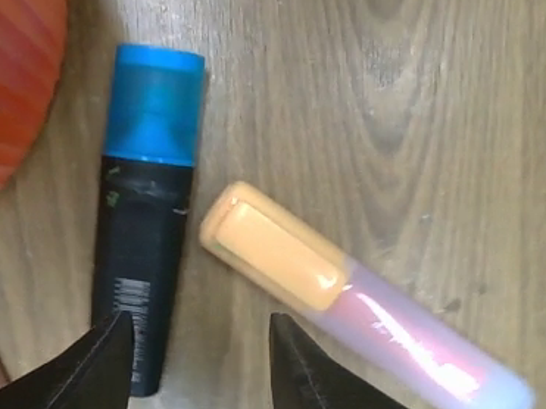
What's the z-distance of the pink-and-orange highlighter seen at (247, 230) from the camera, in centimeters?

About 17 centimeters

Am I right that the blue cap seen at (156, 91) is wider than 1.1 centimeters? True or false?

True

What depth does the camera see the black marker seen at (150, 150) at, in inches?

About 6 inches

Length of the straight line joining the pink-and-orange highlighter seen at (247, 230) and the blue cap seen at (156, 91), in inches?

About 2 inches

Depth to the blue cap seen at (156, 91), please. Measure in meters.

About 0.16 meters

